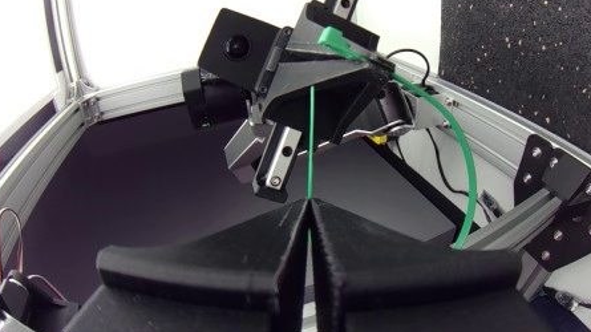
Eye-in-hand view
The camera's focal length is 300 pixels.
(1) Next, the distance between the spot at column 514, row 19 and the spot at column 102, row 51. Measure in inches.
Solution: roughly 33.9 in
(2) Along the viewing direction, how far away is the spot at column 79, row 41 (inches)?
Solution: roughly 22.9 in
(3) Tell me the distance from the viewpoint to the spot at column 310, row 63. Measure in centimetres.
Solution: roughly 12.8 cm
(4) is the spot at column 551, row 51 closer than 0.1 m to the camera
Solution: nope
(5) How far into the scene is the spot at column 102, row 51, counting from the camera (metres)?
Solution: roughly 0.620 m
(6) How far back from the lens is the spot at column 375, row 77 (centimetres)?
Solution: roughly 9.9 cm
